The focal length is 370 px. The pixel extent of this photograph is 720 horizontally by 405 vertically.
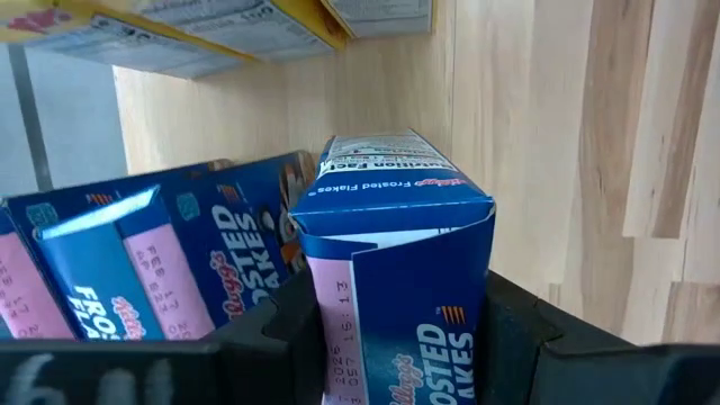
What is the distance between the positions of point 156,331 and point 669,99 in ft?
1.249

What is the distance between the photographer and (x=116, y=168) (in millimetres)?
1377

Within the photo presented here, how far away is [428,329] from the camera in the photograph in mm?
74

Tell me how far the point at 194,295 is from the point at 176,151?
15.5cm

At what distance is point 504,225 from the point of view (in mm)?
337

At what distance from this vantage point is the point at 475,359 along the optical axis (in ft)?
0.264

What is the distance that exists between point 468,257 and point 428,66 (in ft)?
0.456

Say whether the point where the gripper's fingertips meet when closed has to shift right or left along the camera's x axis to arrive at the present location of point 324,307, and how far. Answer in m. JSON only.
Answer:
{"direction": "left", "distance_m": 0.018}

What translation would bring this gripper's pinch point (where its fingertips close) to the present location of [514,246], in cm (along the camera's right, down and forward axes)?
(13.2, 2.0, 23.0)

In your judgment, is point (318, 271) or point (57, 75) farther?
point (57, 75)

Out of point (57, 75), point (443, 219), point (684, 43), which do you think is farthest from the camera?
point (57, 75)

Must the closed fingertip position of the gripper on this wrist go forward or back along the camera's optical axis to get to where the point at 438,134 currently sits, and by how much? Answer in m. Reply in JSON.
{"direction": "forward", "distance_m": 0.079}

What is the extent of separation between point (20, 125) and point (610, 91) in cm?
192.5

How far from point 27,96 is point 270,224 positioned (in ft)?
5.975

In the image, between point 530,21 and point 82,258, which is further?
point 530,21

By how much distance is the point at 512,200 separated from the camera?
33.1 cm

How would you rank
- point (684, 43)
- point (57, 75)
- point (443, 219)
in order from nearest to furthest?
point (443, 219) → point (684, 43) → point (57, 75)

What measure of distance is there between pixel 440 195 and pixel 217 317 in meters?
0.066

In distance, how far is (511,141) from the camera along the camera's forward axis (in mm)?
320

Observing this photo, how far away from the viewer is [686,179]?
11.89 inches

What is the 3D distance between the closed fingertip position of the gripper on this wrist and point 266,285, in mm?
43

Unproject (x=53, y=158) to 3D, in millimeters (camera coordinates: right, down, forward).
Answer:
(-1220, -187, 1424)

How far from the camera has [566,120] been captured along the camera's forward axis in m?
0.309

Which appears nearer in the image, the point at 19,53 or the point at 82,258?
the point at 82,258

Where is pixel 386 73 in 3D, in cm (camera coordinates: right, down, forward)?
(1.2, -6.8, 18.6)

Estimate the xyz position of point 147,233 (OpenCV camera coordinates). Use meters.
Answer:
(-0.051, 0.007, 0.086)

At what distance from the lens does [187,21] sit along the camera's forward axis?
11.7cm
